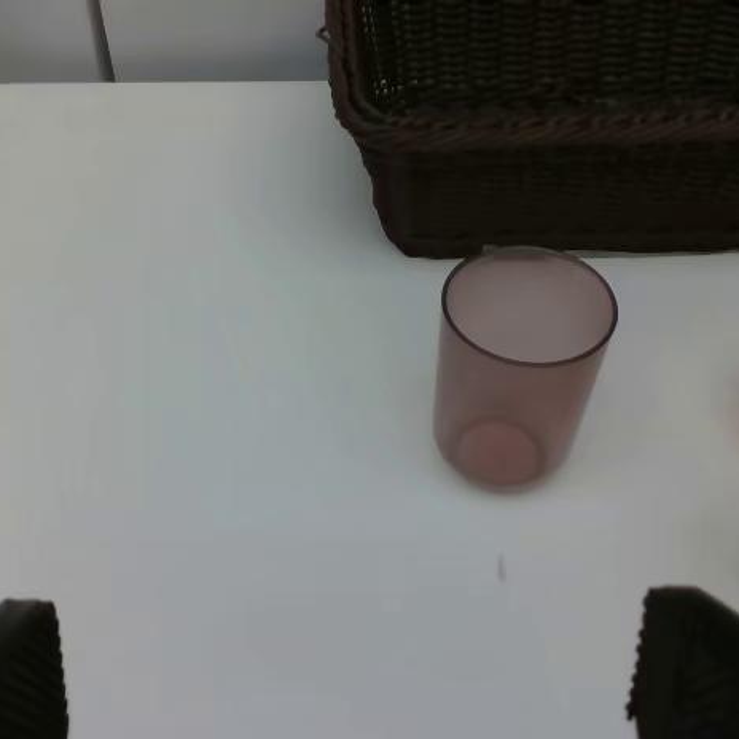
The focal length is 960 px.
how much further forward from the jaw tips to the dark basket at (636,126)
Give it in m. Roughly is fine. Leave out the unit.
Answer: 0.36
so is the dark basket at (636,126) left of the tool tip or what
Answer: no
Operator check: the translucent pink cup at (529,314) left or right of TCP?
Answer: right
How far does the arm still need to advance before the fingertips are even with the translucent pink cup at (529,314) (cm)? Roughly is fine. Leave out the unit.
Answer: 28
